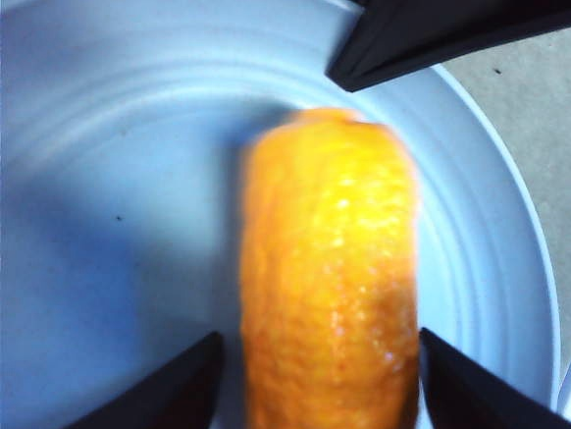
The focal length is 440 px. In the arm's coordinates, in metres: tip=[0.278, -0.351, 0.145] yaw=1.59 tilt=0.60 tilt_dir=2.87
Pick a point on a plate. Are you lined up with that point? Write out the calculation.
Plate: at (135, 99)
Going straight down, the gripper lands at: (324, 342)
Gap right in the picture ≈ -0.055 m
Gap up in the picture ≈ 0.069 m
Picture right, in the arm's axes = (cos(yaw), sin(yaw)) = (cos(1.59), sin(1.59)) = (-0.019, 1.000)
Picture up, in the arm's axes = (-sin(yaw), cos(yaw)) = (-1.000, -0.019)
Move = gap right * picture right + gap up * picture up = -0.055 * (-0.019, 1.000) + 0.069 * (-1.000, -0.019) = (-0.068, -0.056) m
Target = tip + move = (0.278, -0.351) + (-0.068, -0.056) = (0.210, -0.407) m
Length of the move = sqrt((-0.068)^2 + (-0.056)^2) = 0.088 m
Lined up (within 0.02 m)? 0.088 >= 0.02, so no
